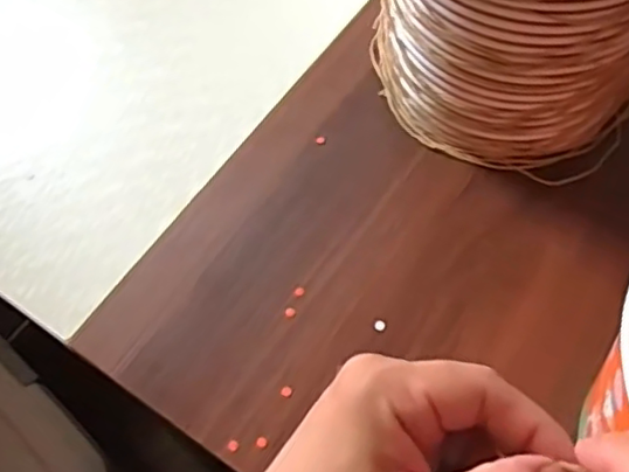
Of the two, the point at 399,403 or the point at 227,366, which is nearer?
the point at 399,403

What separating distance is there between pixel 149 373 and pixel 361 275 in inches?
5.23

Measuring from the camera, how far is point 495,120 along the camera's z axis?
42.5cm

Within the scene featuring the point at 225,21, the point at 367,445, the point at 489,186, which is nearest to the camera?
the point at 367,445

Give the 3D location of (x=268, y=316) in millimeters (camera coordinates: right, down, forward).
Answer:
(-27, 46, 416)

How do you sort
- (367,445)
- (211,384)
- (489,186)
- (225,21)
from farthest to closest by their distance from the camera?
(225,21) → (489,186) → (211,384) → (367,445)

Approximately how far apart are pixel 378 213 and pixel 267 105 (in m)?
0.115

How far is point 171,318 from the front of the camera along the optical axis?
421 millimetres

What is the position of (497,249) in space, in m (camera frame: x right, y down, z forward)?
(0.112, 0.008, 0.432)

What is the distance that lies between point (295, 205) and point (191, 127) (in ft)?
0.335

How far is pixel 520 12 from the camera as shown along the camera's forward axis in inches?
13.69

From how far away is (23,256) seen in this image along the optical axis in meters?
0.447

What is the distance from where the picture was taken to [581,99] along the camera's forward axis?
0.413 m

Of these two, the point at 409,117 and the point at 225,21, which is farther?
the point at 225,21

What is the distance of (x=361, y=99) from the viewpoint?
49.0 cm

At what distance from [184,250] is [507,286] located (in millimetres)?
198

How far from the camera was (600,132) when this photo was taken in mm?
456

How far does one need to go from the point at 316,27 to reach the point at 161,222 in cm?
19.2

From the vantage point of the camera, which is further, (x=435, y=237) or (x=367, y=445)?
(x=435, y=237)

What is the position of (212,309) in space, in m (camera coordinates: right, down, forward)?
(-0.060, 0.042, 0.421)

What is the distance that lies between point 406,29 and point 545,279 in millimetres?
173

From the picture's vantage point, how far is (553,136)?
0.441 meters

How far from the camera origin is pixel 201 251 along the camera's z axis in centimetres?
43.8
